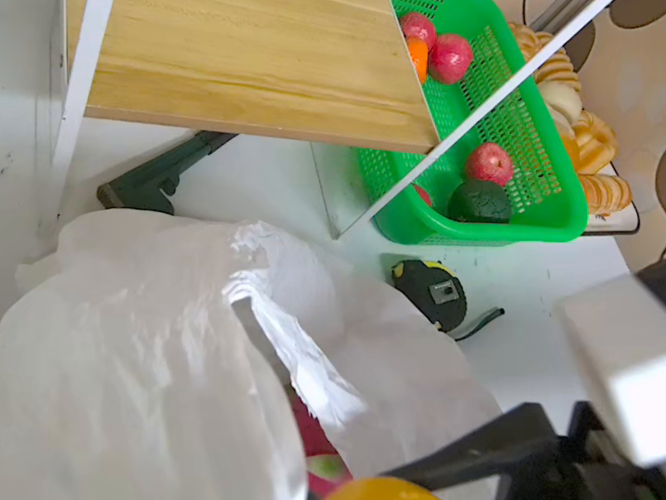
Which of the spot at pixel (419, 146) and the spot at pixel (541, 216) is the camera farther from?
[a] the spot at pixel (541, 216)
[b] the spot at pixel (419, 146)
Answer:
a
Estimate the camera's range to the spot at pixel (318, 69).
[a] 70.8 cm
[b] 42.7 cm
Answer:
b
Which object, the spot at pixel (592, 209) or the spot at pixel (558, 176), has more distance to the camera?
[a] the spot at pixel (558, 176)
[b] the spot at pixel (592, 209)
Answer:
b
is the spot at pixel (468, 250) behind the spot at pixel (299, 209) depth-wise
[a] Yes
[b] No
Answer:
a
